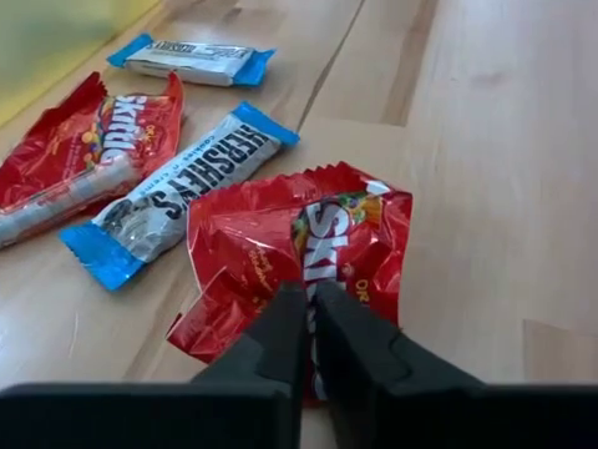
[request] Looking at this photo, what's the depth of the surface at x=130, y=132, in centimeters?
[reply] 17.3 cm
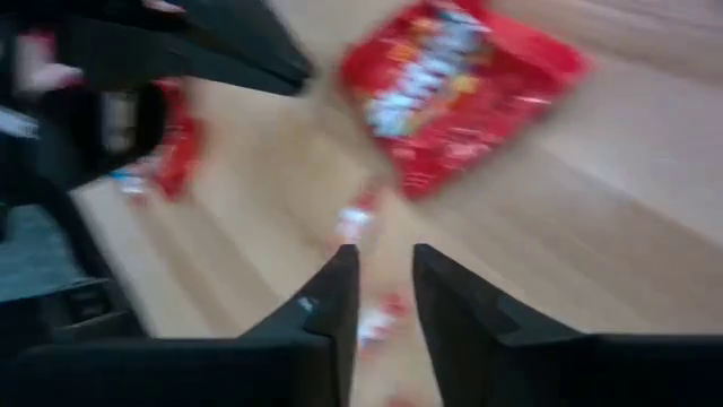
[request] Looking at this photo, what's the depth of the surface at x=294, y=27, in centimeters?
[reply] 18.6 cm
